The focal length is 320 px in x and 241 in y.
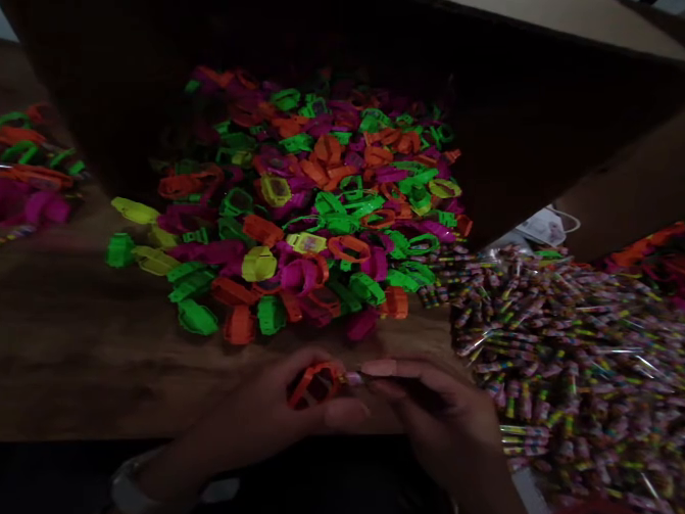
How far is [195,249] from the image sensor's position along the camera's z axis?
0.378 meters

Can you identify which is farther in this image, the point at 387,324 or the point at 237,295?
the point at 387,324

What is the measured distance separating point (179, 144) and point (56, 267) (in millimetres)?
304

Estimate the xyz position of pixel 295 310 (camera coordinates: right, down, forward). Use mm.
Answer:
(-56, 85, 373)

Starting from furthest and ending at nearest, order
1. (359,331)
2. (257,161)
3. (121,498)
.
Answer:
(257,161) → (359,331) → (121,498)

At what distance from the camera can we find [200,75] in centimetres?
57.1

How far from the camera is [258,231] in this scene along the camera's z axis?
40.0cm

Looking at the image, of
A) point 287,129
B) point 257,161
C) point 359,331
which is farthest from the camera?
point 287,129

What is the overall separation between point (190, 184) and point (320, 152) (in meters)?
0.206

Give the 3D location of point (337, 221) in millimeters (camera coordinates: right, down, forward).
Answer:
(-8, -64, 459)

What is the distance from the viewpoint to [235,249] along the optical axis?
39.4cm

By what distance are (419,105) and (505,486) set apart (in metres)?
0.779

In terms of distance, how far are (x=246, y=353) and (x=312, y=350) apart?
0.139 m

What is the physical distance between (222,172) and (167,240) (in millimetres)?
144

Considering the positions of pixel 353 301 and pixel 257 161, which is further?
pixel 257 161

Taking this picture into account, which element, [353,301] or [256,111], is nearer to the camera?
[353,301]

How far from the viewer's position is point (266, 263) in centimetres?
37.9

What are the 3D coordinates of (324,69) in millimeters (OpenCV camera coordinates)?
(-36, -474, 644)

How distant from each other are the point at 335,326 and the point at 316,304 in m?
0.055

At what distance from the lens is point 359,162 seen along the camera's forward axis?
555 millimetres

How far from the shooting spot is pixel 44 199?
37.3cm

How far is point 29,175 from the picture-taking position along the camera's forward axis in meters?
0.408

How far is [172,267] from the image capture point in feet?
1.219
